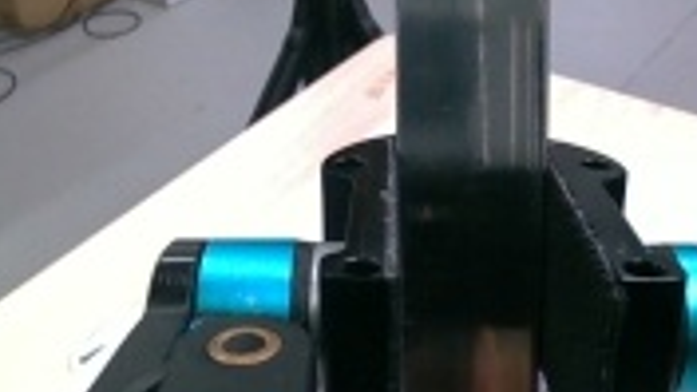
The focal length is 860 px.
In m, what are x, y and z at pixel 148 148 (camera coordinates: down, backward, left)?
(-0.092, -1.675, 0.383)

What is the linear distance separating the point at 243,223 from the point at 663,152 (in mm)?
255

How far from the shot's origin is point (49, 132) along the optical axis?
174.3cm

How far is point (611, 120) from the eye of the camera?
0.543 meters

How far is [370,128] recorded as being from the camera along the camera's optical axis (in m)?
0.544

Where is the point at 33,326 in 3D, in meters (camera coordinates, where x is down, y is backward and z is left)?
(0.064, -0.427, 0.153)

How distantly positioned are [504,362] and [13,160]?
67.33 inches

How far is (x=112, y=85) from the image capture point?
1.874 meters

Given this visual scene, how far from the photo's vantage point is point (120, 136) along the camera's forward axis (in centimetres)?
171.3

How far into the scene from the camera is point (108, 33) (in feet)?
6.788

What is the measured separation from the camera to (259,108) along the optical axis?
4.849 ft

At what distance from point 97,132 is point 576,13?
113.9 centimetres

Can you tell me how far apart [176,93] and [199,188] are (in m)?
1.375

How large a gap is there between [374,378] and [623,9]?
2124mm

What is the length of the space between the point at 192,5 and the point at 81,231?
2.895 feet

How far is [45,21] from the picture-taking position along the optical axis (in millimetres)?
2102

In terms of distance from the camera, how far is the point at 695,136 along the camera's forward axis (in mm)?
526

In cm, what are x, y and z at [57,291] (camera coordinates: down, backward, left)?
(4.9, -44.8, 14.9)
